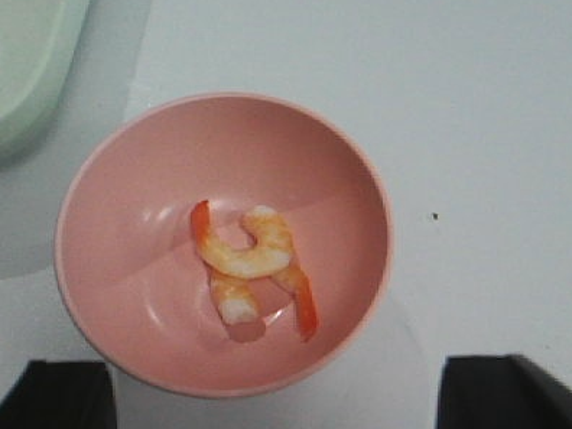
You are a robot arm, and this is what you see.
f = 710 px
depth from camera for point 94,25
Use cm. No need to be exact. Approximately 41 centimeters.
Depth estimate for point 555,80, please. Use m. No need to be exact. Approximately 0.40 meters.
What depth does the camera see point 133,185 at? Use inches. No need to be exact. Somewhere near 12 inches.
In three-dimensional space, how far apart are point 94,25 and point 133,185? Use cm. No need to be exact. That's roughly 14 centimeters.
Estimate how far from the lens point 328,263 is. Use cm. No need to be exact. About 32 centimeters.
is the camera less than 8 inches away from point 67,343 no
